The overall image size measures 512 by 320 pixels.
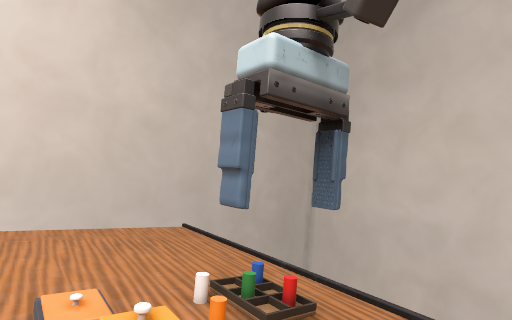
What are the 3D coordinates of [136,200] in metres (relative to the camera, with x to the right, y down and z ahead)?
(-0.900, 0.305, 2.433)

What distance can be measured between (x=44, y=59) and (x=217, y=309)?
219.1cm

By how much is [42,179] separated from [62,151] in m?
0.21

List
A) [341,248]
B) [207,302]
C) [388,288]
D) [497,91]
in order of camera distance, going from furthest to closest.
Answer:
1. [341,248]
2. [388,288]
3. [497,91]
4. [207,302]

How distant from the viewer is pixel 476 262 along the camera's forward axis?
7.395 feet

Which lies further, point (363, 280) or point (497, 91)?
point (363, 280)

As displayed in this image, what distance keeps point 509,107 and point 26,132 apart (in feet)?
10.40

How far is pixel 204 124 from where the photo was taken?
277.0 centimetres

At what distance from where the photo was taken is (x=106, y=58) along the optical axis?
2304 mm

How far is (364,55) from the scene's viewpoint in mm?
3176

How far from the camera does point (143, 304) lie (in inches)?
15.14

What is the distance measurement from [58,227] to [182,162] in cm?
97.0

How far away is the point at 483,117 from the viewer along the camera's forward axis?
2307 mm

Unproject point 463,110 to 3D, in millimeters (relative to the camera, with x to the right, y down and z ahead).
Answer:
(1552, -370, 2416)

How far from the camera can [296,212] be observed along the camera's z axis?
342.3cm

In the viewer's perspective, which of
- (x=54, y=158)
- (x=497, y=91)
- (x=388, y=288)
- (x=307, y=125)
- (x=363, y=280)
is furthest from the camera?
(x=307, y=125)

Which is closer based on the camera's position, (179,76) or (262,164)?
(179,76)

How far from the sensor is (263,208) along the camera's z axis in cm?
315.8

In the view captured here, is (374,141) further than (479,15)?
Yes

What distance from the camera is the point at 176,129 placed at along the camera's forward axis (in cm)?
262.0

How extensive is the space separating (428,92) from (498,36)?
568 millimetres

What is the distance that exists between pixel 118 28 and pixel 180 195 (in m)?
1.34

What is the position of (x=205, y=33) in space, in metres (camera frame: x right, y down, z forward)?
(-0.433, -1.086, 2.772)
